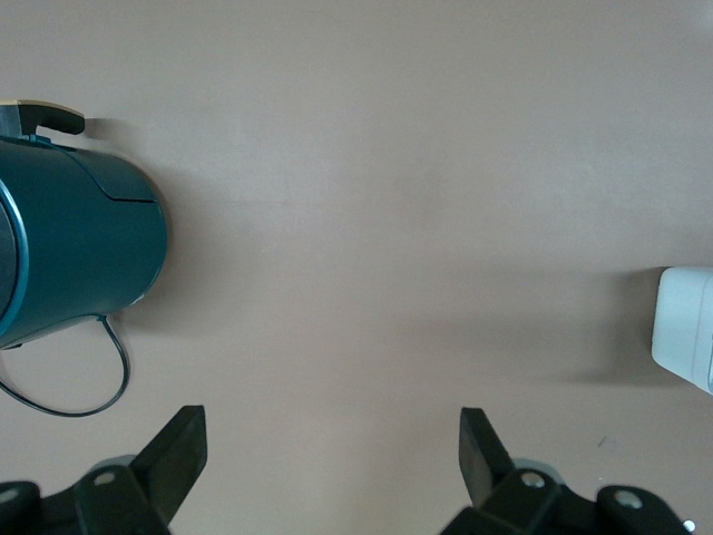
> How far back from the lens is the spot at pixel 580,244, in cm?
59.8
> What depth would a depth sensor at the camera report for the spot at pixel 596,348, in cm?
61.4
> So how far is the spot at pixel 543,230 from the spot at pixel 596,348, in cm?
18.8
